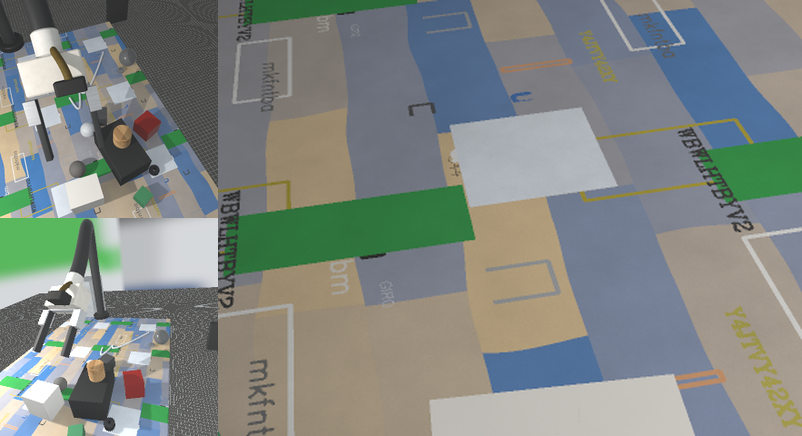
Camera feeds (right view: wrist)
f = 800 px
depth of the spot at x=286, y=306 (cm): 33.2
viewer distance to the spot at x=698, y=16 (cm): 50.7
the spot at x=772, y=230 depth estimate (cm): 36.3
